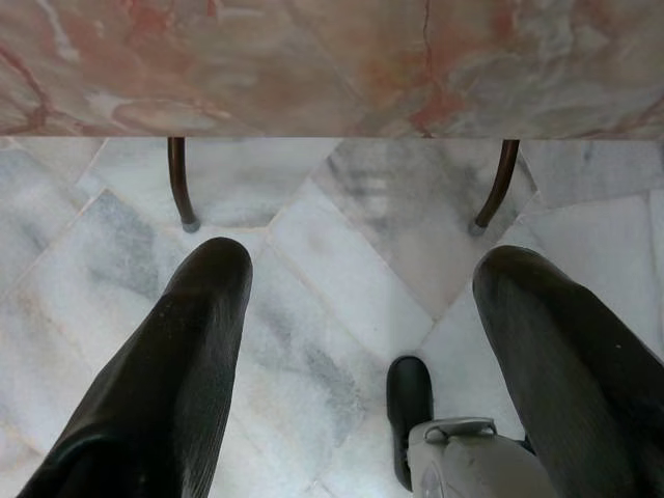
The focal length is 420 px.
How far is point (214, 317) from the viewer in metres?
0.072

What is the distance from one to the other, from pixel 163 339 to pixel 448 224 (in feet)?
2.180

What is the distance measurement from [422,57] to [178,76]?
204 mm

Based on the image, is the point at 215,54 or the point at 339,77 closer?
the point at 215,54

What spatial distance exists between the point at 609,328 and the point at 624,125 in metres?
0.490

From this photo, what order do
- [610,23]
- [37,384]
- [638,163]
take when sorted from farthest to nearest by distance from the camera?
[638,163] → [37,384] → [610,23]

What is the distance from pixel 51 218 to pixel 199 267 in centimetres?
72.1

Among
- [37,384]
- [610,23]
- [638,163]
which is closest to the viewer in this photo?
[610,23]

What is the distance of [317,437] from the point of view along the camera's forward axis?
0.631 meters

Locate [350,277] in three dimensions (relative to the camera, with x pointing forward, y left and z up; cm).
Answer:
(66.9, -2.1, -4.1)

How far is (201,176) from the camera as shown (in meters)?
0.681

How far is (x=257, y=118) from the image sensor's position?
420 mm

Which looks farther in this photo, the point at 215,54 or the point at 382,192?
the point at 382,192

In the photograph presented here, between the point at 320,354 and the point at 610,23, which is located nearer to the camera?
the point at 610,23

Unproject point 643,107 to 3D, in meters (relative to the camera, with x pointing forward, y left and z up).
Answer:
(0.416, -0.308, 0.146)

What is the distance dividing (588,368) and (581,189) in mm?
771

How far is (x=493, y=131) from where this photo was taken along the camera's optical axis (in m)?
0.457

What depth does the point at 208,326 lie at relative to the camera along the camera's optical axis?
0.227ft

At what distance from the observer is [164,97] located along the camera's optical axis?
0.380 meters

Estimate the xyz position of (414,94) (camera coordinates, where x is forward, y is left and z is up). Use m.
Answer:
(0.388, -0.072, 0.147)

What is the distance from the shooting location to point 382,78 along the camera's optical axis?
362 millimetres

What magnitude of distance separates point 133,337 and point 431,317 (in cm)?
63.2

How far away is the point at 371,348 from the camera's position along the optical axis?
0.653 metres
